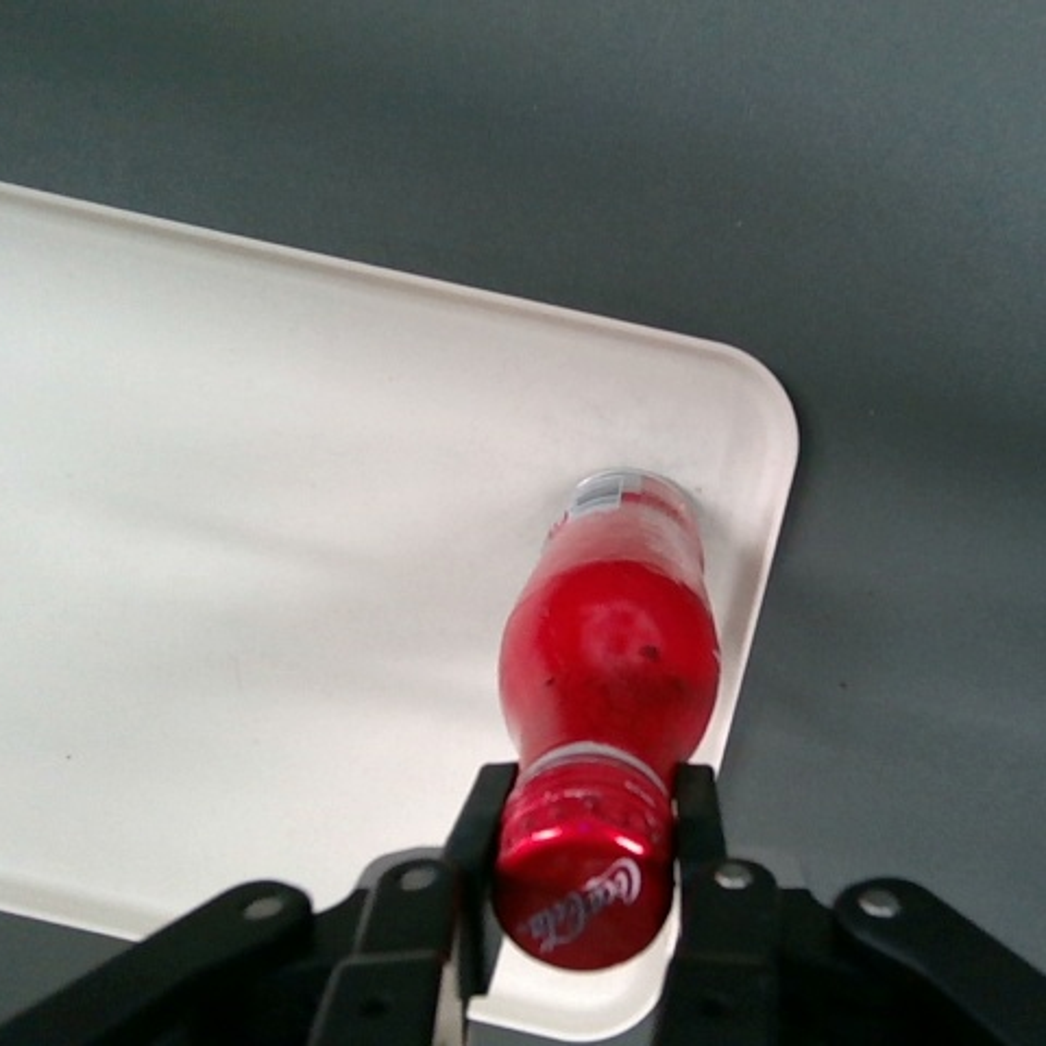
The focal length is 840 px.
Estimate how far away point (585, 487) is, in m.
0.269
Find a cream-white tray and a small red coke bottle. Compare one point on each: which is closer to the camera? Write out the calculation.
Cream-white tray: pixel (260, 548), depth ≈ 30.8 cm
Small red coke bottle: pixel (609, 665), depth ≈ 15.9 cm
Depths: 15.9 < 30.8
Closer: small red coke bottle
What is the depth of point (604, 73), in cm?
28.5
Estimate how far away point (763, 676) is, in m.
0.312
